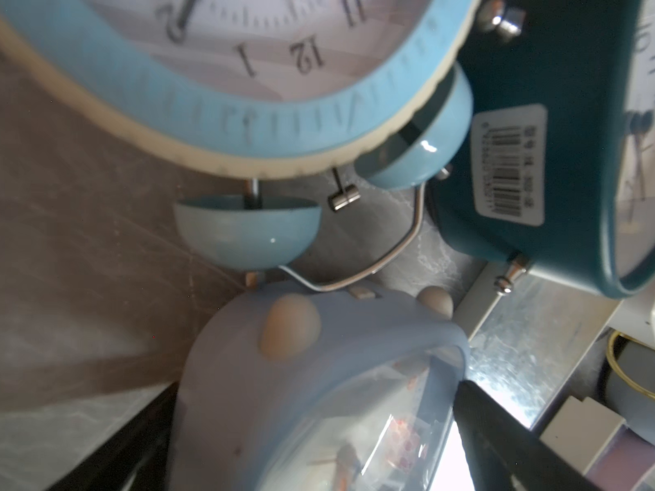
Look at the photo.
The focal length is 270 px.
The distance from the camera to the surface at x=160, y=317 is 92 mm.
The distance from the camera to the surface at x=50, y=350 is 85 mm.
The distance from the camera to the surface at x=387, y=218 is 111 mm.
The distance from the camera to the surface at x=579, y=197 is 66 mm.
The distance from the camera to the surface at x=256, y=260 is 60 mm.
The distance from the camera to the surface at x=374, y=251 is 113 mm.
